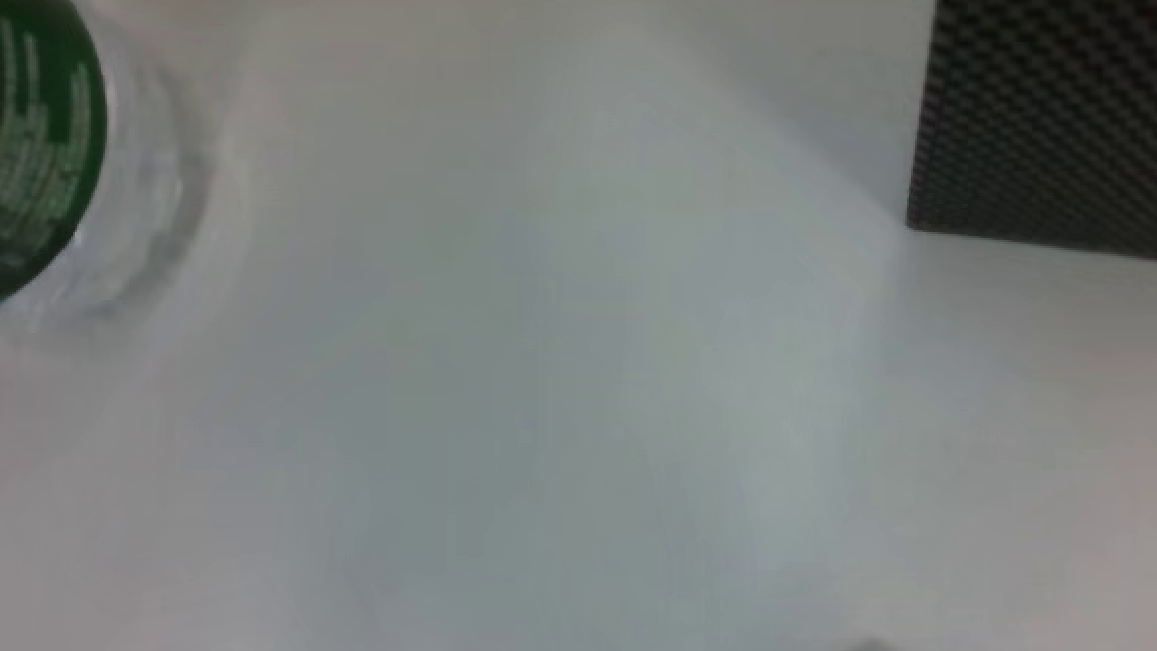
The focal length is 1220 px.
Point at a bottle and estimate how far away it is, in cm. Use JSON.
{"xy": [91, 166], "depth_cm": 18.0}
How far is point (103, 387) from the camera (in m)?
0.210
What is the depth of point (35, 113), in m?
0.167
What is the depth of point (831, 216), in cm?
19.1
